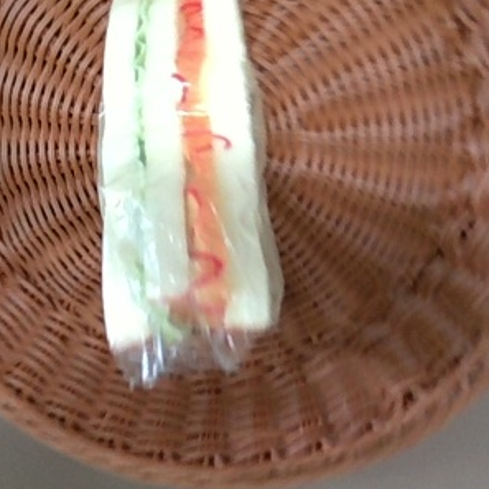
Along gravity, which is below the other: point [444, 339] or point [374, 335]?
Point [374, 335]
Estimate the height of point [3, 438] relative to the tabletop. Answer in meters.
Roughly 0.000 m
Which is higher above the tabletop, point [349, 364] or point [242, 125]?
Point [242, 125]
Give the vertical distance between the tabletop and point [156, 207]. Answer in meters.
Roughly 0.103 m
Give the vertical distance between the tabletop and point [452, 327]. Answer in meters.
Roughly 0.037 m
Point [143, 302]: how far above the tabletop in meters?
Roughly 0.121 m
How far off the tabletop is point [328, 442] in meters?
Roughly 0.049 m
